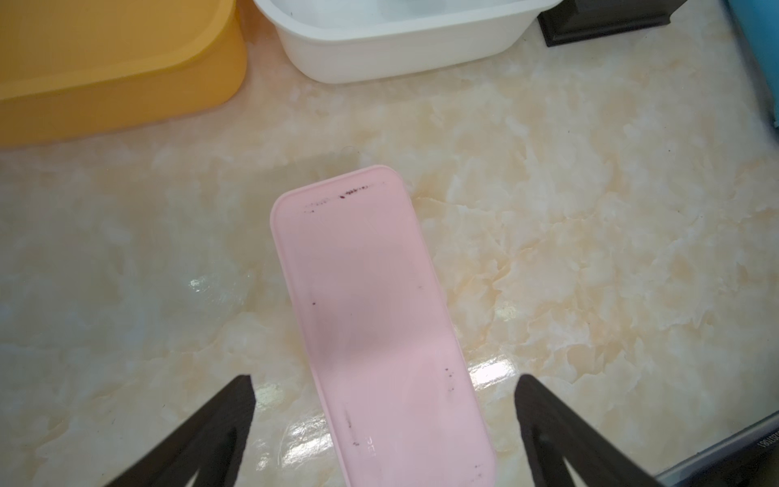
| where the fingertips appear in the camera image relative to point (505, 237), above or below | below |
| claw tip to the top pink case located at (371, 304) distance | 7.0 centimeters |
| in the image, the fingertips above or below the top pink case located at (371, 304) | below |
